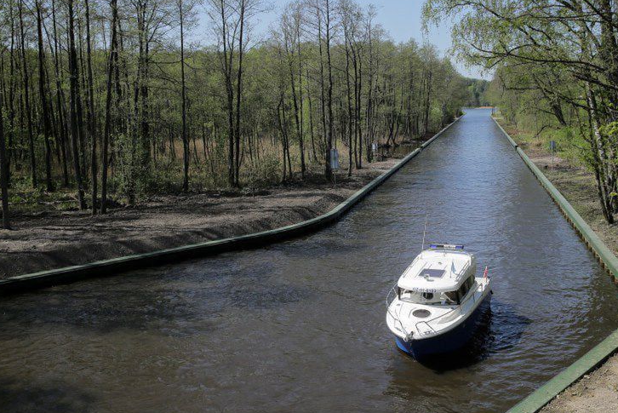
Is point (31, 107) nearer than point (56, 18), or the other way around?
point (56, 18)

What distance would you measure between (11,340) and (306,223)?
44.4ft

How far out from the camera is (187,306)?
15.5 meters

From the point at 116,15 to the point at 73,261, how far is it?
11.5m

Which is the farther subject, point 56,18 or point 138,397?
point 56,18

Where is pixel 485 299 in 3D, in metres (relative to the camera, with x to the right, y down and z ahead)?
(4.52, 2.37, 13.34)

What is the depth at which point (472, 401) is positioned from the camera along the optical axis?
1001cm

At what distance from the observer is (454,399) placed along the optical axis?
33.2ft

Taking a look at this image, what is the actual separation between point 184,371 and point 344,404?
3.67 m

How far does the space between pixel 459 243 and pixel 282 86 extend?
20853 mm

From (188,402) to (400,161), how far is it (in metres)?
42.6

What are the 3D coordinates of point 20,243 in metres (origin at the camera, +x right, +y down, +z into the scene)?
(-9.94, 1.30, 18.79)

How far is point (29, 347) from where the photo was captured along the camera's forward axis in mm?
12844

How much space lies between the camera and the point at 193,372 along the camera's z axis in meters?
11.5

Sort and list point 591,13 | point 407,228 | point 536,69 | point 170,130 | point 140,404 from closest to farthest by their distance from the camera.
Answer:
1. point 140,404
2. point 591,13
3. point 536,69
4. point 407,228
5. point 170,130

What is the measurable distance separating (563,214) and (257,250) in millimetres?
15629

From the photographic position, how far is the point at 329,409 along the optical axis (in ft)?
32.4

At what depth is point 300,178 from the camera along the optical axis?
38147mm

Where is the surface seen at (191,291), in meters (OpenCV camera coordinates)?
(-3.66, 2.68, 16.83)

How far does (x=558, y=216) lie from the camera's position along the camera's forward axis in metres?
25.8

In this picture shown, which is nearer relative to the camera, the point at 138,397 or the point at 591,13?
the point at 138,397

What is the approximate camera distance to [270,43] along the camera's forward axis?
37.8 m

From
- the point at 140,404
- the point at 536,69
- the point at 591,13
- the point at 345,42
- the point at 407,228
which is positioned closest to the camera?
the point at 140,404
